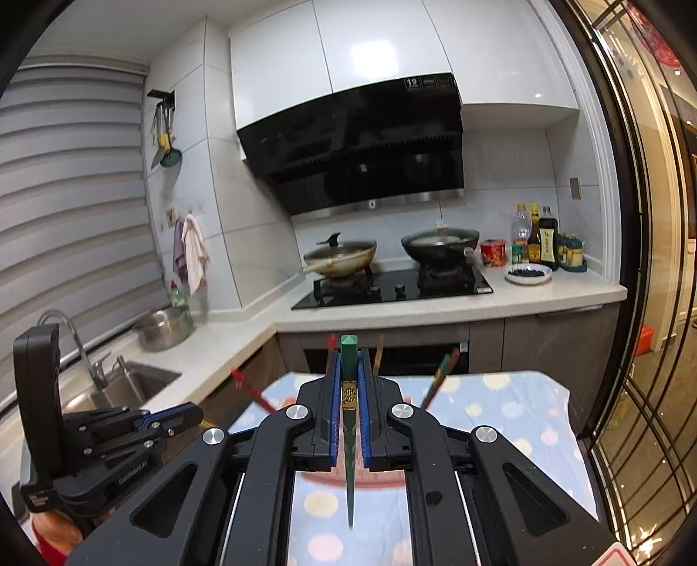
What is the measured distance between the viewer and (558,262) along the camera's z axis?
90.7 centimetres

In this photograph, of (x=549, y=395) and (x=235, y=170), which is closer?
(x=549, y=395)

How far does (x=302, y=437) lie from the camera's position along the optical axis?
0.236 feet

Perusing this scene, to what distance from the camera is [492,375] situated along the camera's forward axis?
526 mm

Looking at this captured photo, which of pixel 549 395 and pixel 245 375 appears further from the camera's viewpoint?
pixel 245 375

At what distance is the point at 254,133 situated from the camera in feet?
3.095

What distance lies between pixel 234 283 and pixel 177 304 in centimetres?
34.0

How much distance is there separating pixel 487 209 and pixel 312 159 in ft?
2.817

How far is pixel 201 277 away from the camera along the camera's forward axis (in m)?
0.967

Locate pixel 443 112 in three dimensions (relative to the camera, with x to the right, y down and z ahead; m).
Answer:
(0.335, -0.647, 0.773)

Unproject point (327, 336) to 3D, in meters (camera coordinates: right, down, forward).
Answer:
(-0.079, 0.152, 0.937)

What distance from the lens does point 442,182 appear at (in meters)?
1.111

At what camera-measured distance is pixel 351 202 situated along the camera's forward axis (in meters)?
1.277

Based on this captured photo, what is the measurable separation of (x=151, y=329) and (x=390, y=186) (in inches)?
46.95

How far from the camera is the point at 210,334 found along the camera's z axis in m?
0.943

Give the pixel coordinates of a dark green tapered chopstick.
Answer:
(348, 434)

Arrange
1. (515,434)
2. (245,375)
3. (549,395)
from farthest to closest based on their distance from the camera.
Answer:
(245,375)
(549,395)
(515,434)

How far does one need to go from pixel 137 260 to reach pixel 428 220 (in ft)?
4.638
